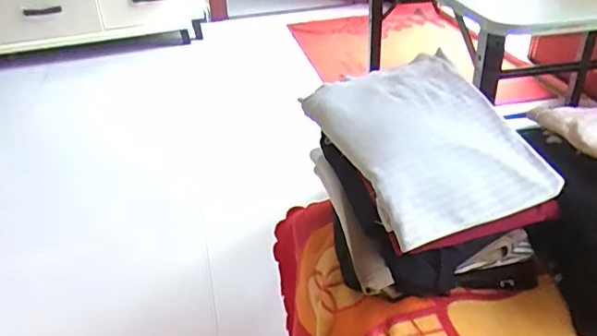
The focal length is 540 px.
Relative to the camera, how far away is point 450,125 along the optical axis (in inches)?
22.90

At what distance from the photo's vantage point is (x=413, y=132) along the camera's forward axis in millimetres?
571

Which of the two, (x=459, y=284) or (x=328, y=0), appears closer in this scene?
(x=459, y=284)

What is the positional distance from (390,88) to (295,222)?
0.286 m

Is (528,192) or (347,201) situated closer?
(528,192)

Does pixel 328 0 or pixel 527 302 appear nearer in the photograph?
pixel 527 302

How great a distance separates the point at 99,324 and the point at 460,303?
797mm

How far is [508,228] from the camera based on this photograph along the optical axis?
0.566 meters

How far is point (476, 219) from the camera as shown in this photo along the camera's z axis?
54.0 cm

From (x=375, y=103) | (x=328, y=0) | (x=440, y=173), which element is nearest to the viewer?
(x=440, y=173)

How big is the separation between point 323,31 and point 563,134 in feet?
6.006

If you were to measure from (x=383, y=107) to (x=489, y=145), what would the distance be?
0.391ft

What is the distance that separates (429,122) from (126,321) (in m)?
0.844

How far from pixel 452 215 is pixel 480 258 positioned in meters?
0.076

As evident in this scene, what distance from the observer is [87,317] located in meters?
1.090

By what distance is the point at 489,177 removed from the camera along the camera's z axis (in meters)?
0.555

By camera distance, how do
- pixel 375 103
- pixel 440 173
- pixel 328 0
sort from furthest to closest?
pixel 328 0 > pixel 375 103 > pixel 440 173

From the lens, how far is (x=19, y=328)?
109.8 centimetres

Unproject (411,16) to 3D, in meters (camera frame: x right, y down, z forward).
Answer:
(0.534, -0.718, 2.535)

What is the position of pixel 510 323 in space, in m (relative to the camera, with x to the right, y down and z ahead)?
(0.226, 0.166, 0.573)

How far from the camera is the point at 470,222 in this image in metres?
0.539

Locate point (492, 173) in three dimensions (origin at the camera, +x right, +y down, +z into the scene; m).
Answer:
(0.201, 0.005, 0.557)

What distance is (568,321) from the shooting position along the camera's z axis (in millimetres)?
568
